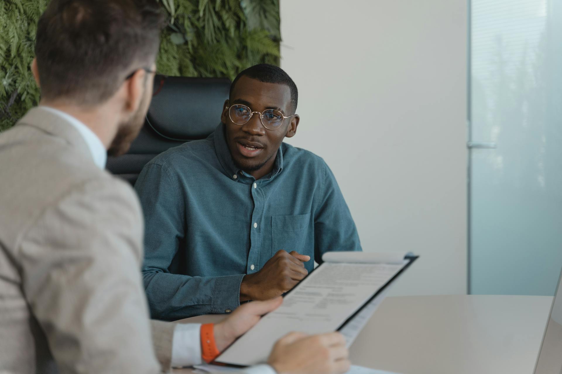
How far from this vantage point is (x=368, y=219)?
3125mm

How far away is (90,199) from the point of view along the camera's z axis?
593mm

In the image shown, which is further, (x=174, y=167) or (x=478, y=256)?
(x=478, y=256)

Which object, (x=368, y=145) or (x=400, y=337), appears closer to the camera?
(x=400, y=337)

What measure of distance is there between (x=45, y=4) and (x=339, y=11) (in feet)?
5.07

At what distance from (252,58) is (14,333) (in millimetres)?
2512

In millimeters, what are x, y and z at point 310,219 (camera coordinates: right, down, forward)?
(98, 109, 1748)

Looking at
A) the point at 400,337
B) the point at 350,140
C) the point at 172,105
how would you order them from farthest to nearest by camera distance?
the point at 350,140 → the point at 172,105 → the point at 400,337

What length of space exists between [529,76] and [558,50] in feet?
0.65

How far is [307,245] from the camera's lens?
69.1 inches

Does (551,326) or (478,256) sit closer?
(551,326)

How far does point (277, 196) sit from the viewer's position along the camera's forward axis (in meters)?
1.69

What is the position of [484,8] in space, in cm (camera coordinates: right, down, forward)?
(119, -104, 309)

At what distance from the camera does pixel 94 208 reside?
591 millimetres

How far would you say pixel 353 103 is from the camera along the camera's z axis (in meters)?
3.06

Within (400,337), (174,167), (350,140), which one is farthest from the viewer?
(350,140)

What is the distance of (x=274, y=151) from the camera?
5.47 ft

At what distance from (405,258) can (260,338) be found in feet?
0.93

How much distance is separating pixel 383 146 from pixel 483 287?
1.06 metres

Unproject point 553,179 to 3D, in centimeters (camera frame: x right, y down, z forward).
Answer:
(156, -4, 302)

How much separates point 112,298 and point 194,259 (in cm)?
97

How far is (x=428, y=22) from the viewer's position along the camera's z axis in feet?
10.2

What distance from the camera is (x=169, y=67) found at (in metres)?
2.81
